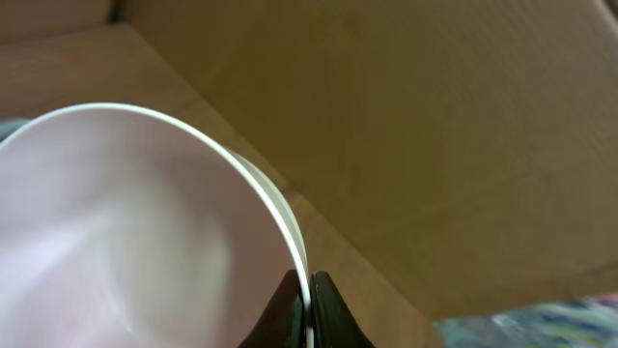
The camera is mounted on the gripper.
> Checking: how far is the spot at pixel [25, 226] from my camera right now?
~12.7 cm
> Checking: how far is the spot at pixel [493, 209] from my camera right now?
~41.4 cm
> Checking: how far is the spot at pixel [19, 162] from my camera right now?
~11.7 cm
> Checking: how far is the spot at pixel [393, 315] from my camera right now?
~53.5 cm
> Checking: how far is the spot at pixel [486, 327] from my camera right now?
~53.2 cm
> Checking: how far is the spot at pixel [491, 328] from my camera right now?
~52.9 cm
